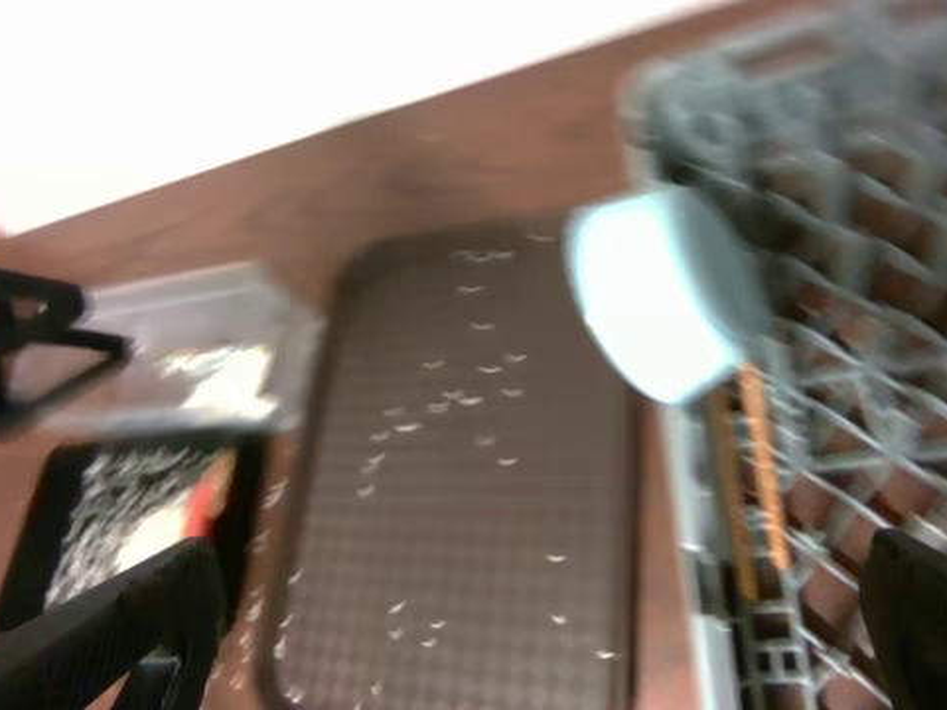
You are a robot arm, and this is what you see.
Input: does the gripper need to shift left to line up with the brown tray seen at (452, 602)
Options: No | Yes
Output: Yes
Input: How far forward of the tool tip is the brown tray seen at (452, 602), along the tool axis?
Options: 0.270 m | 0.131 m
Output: 0.270 m
